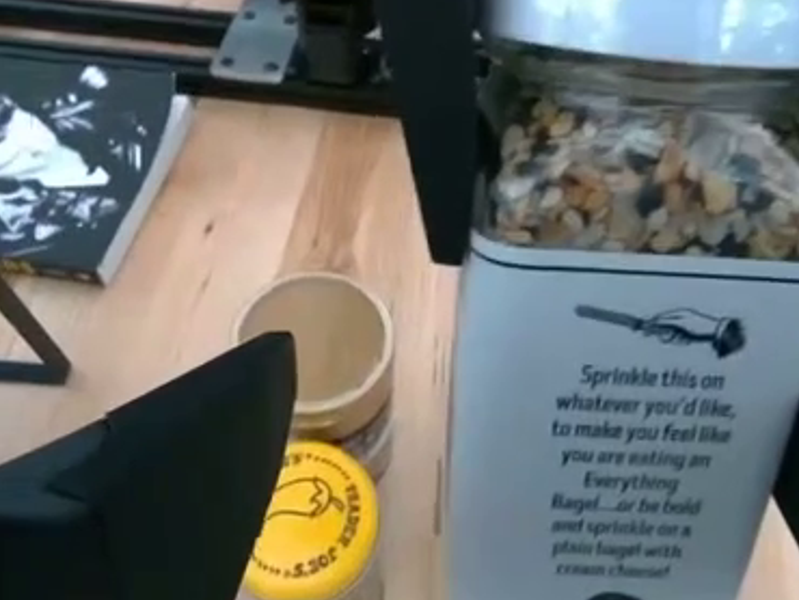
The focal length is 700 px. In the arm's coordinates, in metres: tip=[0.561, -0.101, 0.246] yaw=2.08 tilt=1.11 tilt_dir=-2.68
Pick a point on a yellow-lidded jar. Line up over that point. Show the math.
Yellow-lidded jar: pixel (305, 523)
Where the gripper would land: (515, 364)
Gap right in the picture ≈ -0.044 m
Gap up in the picture ≈ 0.021 m (as if seen from straight overhead; perspective puts the point's pixel below the landing spot)
Picture right, in the arm's axes = (cos(yaw), sin(yaw)) = (cos(2.08), sin(2.08)) = (-0.487, 0.873)
Picture up, in the arm's axes = (-sin(yaw), cos(yaw)) = (-0.873, -0.487)
Move = gap right × picture right + gap up × picture up = -0.044 × (-0.487, 0.873) + 0.021 × (-0.873, -0.487) = (0.003, -0.049) m
Goal = tip + move = (0.561, -0.101) + (0.003, -0.049) = (0.564, -0.150) m
Distance to move = √(0.003² + (-0.049)²) = 0.049 m
Lined up before moving (within 0.02 m)? 0.049 ≥ 0.02, so no
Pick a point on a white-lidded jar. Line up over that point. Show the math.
White-lidded jar: pixel (672, 257)
Where the gripper would land: (515, 364)
Gap right in the picture ≈ 0.010 m
Gap up in the picture ≈ -0.013 m (as if seen from straight overhead; perspective puts the point's pixel above the landing spot)
Picture right, in the arm's axes = (cos(yaw), sin(yaw)) = (cos(2.08), sin(2.08)) = (-0.487, 0.873)
Picture up, in the arm's axes = (-sin(yaw), cos(yaw)) = (-0.873, -0.487)
Move = gap right × picture right + gap up × picture up = 0.010 × (-0.487, 0.873) + (-0.013) × (-0.873, -0.487) = (0.006, 0.015) m
Goal = tip + move = (0.561, -0.101) + (0.006, 0.015) = (0.567, -0.086) m
Distance to move = √(0.006² + 0.015²) = 0.016 m
Lined up before moving (within 0.02 m)? 0.016 < 0.02, so yes
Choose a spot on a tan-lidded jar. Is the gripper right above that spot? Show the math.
Tan-lidded jar: pixel (322, 346)
Where the gripper would land: (515, 364)
Gap right in the picture ≈ -0.045 m
Gap up in the picture ≈ 0.083 m
Picture right, in the arm's axes = (cos(yaw), sin(yaw)) = (cos(2.08), sin(2.08)) = (-0.487, 0.873)
Picture up, in the arm's axes = (-sin(yaw), cos(yaw)) = (-0.873, -0.487)
Move = gap right × picture right + gap up × picture up = -0.045 × (-0.487, 0.873) + 0.083 × (-0.873, -0.487) = (-0.051, -0.080) m
Goal = tip + move = (0.561, -0.101) + (-0.051, -0.080) = (0.510, -0.181) m
Distance to move = √((-0.051)² + (-0.080)²) = 0.095 m
Lined up (within 0.02 m)? 0.095 ≥ 0.02, so no
